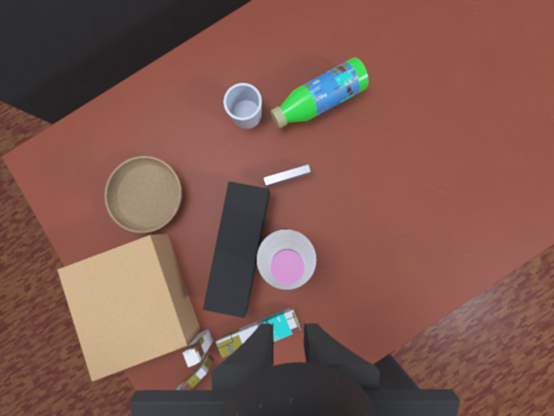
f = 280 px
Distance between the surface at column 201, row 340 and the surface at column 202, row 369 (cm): 3.9
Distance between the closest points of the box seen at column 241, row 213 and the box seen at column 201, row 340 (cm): 4.2
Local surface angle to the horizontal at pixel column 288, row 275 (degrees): 0
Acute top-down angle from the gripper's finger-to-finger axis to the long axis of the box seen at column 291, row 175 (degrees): 17
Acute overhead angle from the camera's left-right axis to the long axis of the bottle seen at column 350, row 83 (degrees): 29
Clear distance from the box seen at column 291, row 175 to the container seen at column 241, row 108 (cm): 8.7
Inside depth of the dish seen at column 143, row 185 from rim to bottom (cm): 1.7
